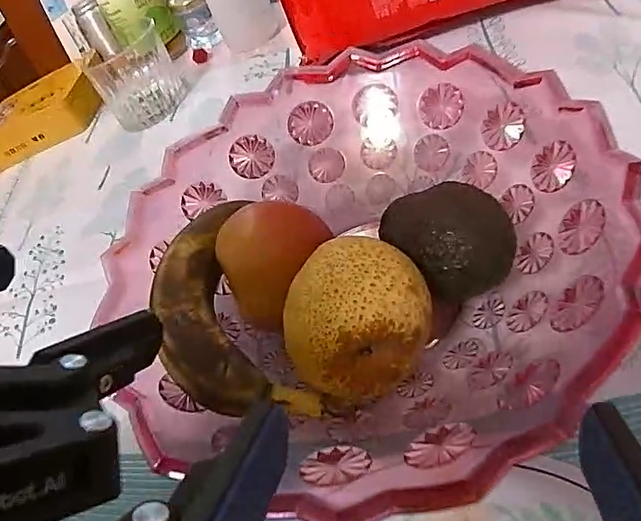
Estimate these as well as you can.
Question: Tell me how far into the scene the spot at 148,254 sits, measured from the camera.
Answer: 28.6cm.

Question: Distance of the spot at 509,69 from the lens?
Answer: 26.8cm.

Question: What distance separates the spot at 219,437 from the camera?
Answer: 21.2cm.

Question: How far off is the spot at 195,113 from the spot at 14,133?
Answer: 26.4cm.

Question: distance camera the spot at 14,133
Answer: 53.4cm.

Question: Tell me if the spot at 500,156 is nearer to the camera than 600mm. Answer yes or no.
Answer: Yes.

